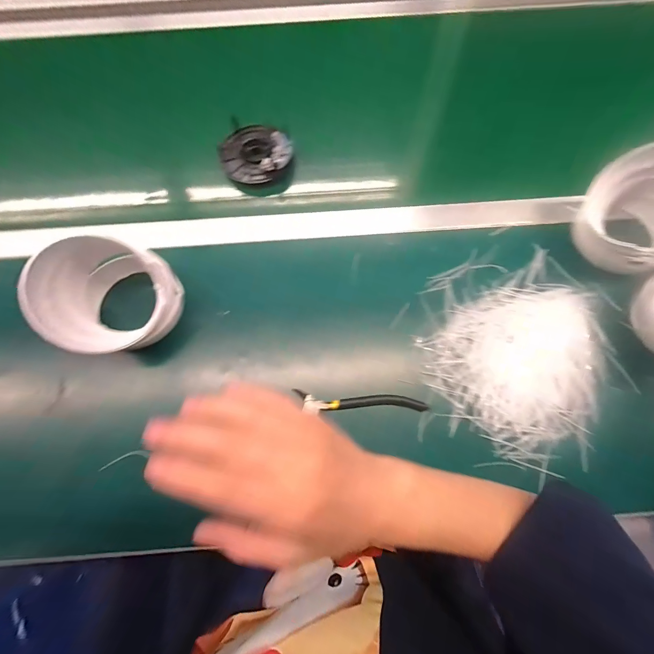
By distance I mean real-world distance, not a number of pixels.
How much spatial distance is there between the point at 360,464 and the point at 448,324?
0.24 m

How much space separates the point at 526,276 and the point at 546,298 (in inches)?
1.50

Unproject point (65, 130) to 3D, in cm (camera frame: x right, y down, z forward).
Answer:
(-90.0, -67.3, 108.3)

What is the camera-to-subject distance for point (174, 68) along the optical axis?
940mm

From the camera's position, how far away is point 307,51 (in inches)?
34.99

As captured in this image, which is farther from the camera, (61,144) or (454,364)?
(61,144)

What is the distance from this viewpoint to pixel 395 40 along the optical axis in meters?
0.90

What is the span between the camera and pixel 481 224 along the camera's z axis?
416mm

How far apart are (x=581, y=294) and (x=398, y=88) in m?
0.93

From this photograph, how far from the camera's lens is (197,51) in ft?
3.00

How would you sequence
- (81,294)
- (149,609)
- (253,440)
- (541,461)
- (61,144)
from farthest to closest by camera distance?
(61,144), (149,609), (81,294), (541,461), (253,440)

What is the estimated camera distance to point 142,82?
39.62 inches

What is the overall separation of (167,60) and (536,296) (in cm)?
115.3

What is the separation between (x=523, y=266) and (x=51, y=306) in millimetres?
552

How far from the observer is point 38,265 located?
0.991 ft

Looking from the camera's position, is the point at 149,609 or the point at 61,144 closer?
the point at 149,609

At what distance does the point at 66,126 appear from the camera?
3.474 feet

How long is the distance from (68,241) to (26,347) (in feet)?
3.00

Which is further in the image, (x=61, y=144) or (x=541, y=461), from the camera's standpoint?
(x=61, y=144)

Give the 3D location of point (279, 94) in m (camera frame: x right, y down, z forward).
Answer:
(-0.143, -0.713, 0.957)

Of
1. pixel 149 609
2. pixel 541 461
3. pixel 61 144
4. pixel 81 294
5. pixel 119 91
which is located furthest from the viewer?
pixel 61 144

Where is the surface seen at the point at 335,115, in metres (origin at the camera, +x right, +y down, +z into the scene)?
(0.028, -0.682, 1.003)

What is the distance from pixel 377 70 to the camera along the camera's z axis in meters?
0.95
